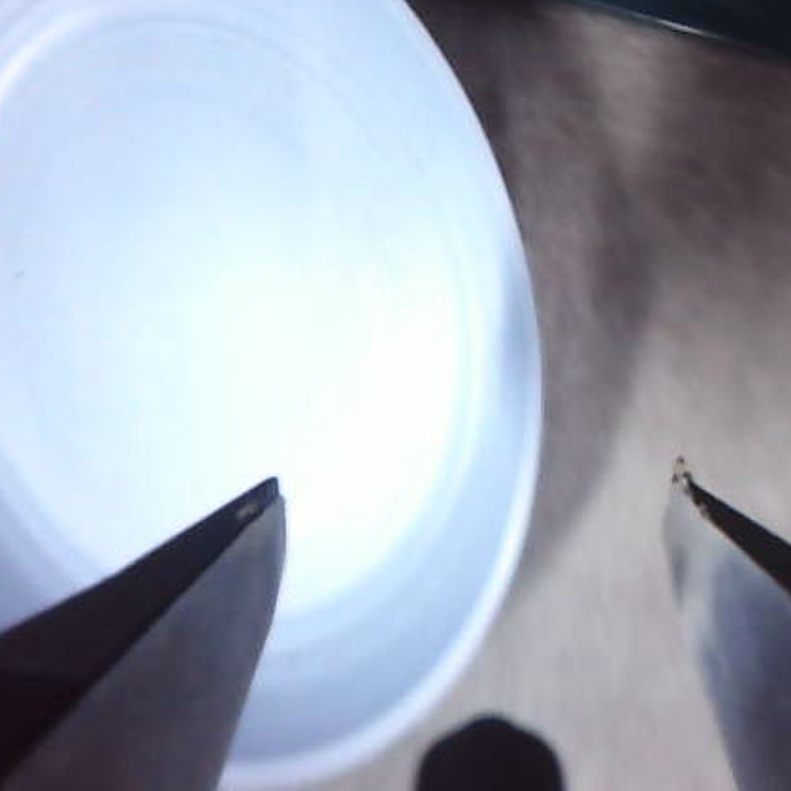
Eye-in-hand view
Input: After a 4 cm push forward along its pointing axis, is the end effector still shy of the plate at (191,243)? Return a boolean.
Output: True
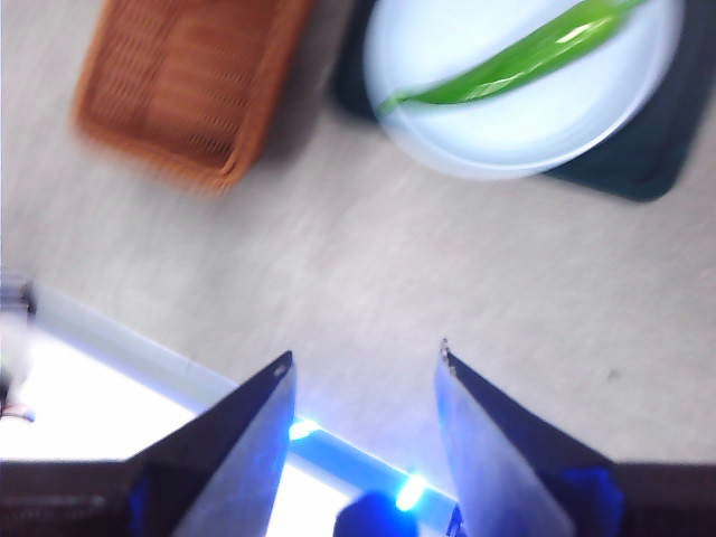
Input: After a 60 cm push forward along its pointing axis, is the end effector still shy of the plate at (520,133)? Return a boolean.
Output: False
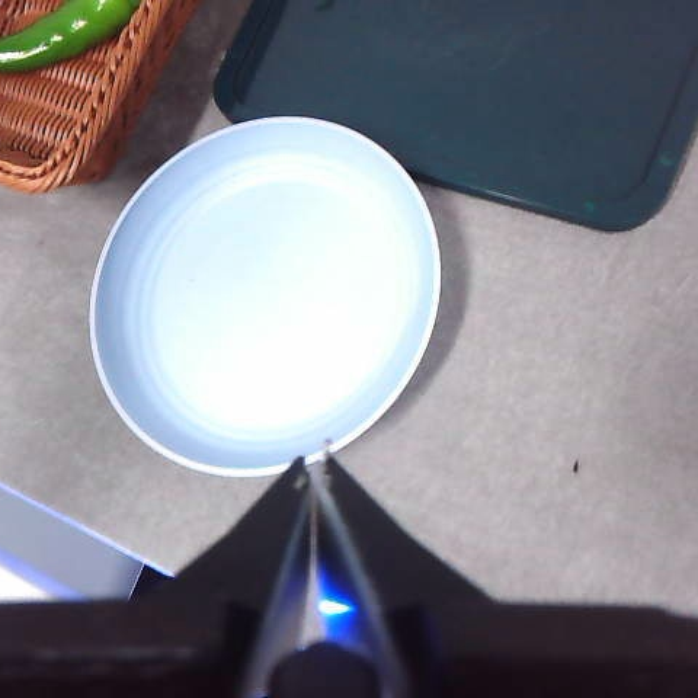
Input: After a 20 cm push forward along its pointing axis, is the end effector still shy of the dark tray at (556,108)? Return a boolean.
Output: True
